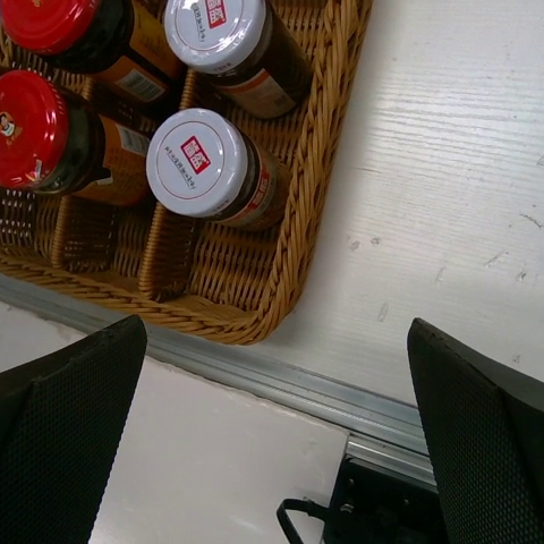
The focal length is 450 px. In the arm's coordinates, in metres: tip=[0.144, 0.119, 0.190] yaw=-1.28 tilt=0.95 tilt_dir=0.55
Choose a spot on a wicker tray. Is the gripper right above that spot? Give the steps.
Wicker tray: at (221, 283)
Where the gripper would land: (370, 305)
Gap right in the picture ≈ -0.115 m
Gap up in the picture ≈ 0.016 m
Picture right, in the arm's axes = (cos(yaw), sin(yaw)) = (cos(-1.28), sin(-1.28)) = (0.287, -0.958)
Picture up, in the arm's axes = (-sin(yaw), cos(yaw)) = (0.958, 0.287)
Move = gap right · picture right + gap up · picture up = -0.115 · (0.287, -0.958) + 0.016 · (0.958, 0.287) = (-0.018, 0.115) m
Target = tip + move = (0.144, 0.119) + (-0.018, 0.115) = (0.126, 0.234) m
Length of the move = √((-0.018)² + 0.115²) = 0.116 m
Lined up (within 0.02 m)? 0.116 ≥ 0.02, so no
